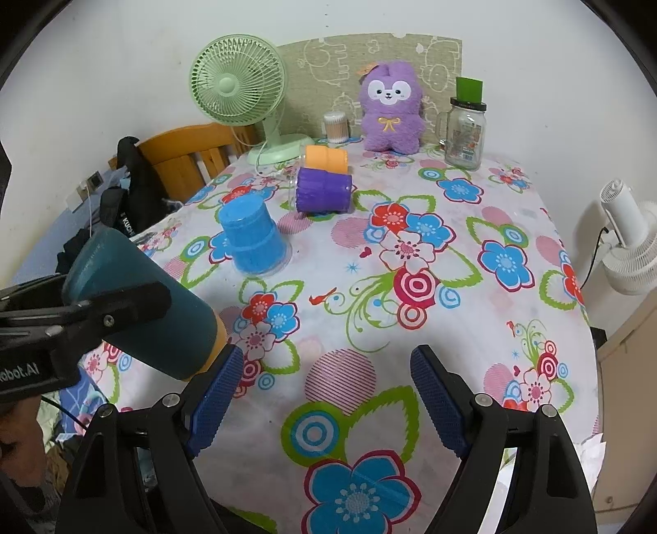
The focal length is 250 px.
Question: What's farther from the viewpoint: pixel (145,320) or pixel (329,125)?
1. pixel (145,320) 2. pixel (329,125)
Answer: 2. pixel (329,125)

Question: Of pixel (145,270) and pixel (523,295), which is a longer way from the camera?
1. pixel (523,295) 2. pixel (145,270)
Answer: 1. pixel (523,295)

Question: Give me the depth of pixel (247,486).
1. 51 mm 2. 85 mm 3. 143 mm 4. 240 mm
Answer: 3. 143 mm

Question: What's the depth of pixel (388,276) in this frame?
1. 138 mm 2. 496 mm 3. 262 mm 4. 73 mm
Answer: 3. 262 mm

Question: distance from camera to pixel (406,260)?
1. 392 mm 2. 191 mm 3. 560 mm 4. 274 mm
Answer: 4. 274 mm

